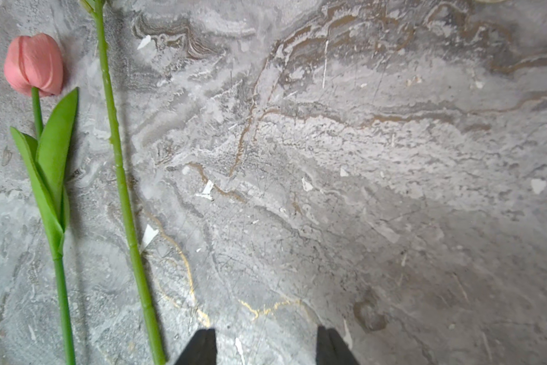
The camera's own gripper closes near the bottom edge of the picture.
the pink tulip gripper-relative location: Left: 176 millimeters / up: 60 millimeters / forward: 162 millimeters.
